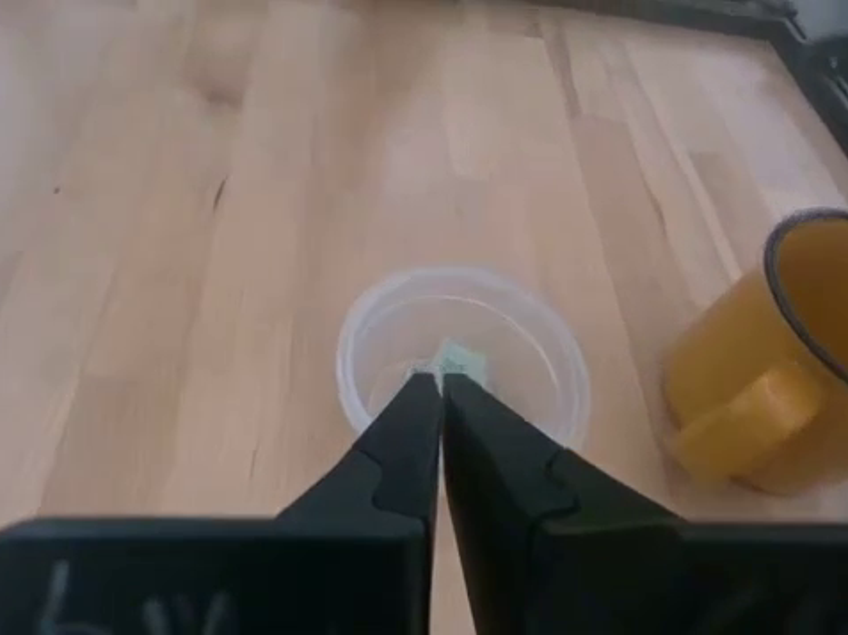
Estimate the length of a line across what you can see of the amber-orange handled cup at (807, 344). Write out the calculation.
Physical span ≈ 12.4 cm
Opposite edges: (807, 214), (807, 488)
Span in pixels = 488 − 214 = 274 px
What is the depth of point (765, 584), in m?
0.034
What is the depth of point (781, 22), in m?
0.548
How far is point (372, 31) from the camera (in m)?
0.458
